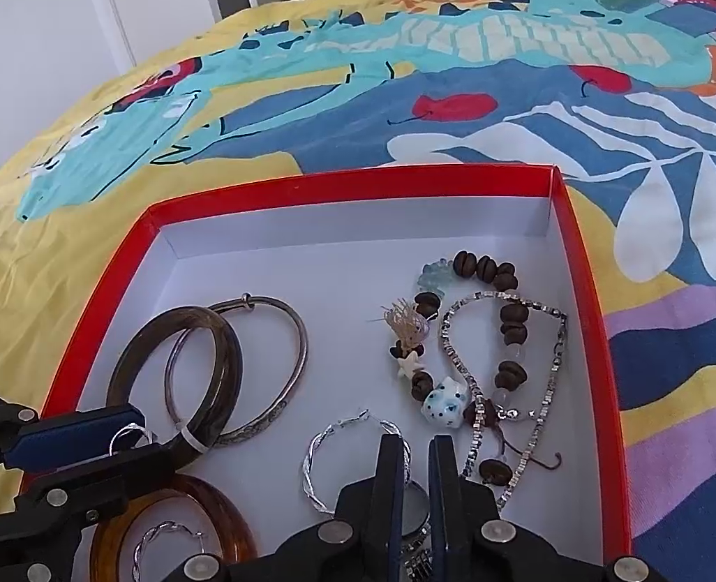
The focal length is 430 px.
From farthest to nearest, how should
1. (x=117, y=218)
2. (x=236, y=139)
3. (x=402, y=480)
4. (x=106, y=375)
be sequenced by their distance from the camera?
(x=236, y=139) > (x=117, y=218) > (x=106, y=375) > (x=402, y=480)

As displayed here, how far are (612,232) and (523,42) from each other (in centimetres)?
32.7

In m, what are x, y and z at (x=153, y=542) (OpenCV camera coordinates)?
(-0.082, 0.091, 0.130)

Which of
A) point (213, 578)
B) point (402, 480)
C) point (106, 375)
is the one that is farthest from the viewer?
point (106, 375)

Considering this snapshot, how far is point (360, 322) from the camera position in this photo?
0.175m

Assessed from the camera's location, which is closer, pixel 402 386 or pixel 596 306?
pixel 596 306

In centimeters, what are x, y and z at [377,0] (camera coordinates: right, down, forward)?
(1.8, -62.3, 76.8)

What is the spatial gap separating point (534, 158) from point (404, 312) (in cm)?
12.2

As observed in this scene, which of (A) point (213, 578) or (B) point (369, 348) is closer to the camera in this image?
(A) point (213, 578)

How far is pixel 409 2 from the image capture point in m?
0.666

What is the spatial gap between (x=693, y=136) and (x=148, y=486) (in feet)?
1.178

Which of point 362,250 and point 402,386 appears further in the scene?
point 362,250

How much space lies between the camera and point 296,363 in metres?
0.169

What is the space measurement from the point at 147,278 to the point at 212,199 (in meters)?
0.055

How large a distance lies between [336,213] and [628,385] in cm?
14.2

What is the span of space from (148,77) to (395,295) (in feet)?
2.884

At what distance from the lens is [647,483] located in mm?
101

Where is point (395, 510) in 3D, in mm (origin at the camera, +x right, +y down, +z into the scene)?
(7, 47, 84)

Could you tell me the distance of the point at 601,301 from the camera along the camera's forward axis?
14.9 cm

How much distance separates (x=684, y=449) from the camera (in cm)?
10.3

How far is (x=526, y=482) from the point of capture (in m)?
0.117

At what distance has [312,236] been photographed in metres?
0.207

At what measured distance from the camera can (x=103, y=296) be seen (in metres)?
0.181
